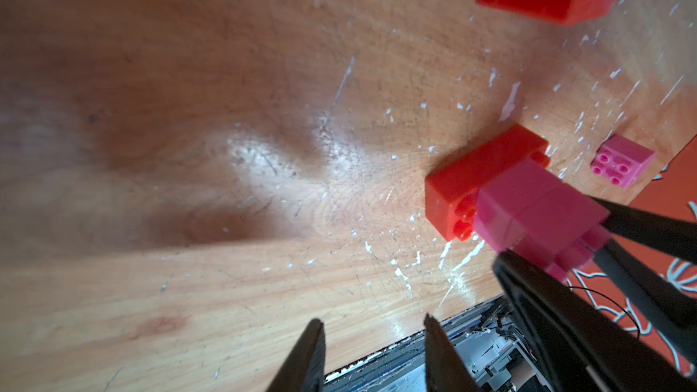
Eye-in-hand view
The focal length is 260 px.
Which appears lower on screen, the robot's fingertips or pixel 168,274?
The robot's fingertips
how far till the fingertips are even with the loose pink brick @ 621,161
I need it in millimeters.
About 147 mm
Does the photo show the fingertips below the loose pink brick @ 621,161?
Yes
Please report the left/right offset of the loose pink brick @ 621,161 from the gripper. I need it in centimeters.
21.5 cm right
